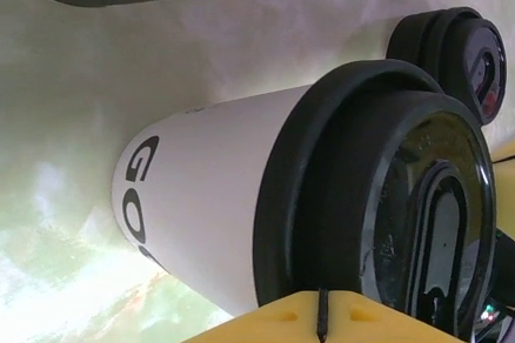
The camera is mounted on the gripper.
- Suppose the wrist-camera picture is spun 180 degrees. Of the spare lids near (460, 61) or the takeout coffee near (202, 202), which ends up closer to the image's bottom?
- The spare lids.
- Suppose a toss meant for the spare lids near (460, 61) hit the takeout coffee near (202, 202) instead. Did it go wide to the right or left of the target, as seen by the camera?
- Left.
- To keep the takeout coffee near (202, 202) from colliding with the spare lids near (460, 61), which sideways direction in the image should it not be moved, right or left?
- Right.
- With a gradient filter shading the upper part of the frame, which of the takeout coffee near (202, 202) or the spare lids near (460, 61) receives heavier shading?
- The spare lids.
